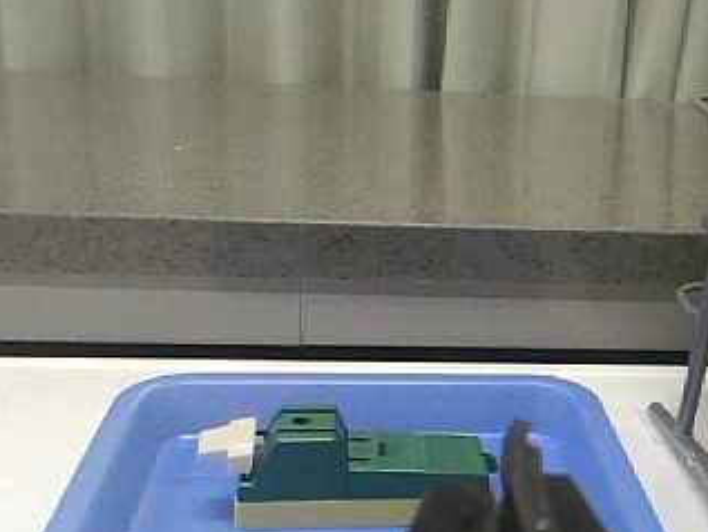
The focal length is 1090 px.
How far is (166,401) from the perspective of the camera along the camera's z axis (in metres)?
0.61

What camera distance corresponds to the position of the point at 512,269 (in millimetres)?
711

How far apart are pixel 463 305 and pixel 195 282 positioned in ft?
0.57

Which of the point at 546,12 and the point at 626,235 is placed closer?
the point at 626,235

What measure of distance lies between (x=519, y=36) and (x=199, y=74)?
1.155 ft

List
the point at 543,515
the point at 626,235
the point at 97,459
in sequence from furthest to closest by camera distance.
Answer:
the point at 626,235
the point at 97,459
the point at 543,515

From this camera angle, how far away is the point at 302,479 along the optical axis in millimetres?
516

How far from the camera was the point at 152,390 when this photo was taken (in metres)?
0.61

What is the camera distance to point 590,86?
1189mm

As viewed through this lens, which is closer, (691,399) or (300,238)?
(691,399)

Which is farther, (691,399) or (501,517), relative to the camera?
(691,399)

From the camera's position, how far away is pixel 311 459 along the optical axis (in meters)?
0.51

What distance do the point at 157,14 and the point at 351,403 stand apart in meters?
0.70

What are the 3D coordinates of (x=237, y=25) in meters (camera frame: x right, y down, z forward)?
(-0.123, -0.260, 1.226)

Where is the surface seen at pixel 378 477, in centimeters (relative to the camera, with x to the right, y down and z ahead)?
(1.2, 10.0, 51.7)

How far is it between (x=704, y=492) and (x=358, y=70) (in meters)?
0.77

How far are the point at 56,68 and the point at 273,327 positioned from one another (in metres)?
0.65

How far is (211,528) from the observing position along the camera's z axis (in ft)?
1.73

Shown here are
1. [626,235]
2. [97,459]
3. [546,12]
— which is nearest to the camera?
[97,459]

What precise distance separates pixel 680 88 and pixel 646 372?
590 mm

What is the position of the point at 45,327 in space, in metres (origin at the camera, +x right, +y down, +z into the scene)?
(-0.196, 0.040, 0.739)

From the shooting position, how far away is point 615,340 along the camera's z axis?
0.73m

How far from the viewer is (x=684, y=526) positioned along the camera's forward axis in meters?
0.53
